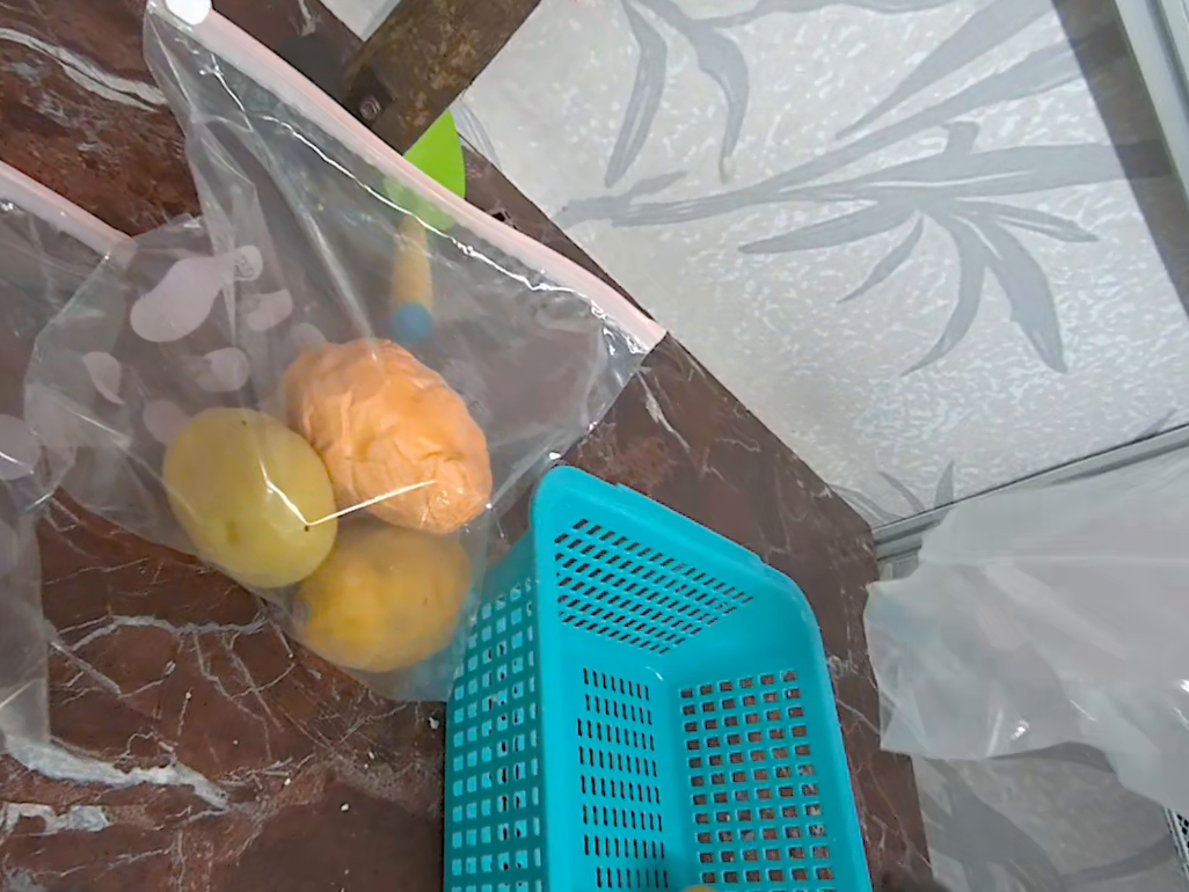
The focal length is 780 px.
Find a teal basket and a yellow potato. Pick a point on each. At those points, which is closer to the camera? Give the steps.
Teal basket: pixel (646, 737), depth ≈ 50.8 cm
Yellow potato: pixel (243, 472), depth ≈ 28.1 cm
Depths: 28.1 < 50.8
Answer: yellow potato
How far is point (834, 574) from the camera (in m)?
0.837
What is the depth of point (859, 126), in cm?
60.3
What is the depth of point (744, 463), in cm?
76.0
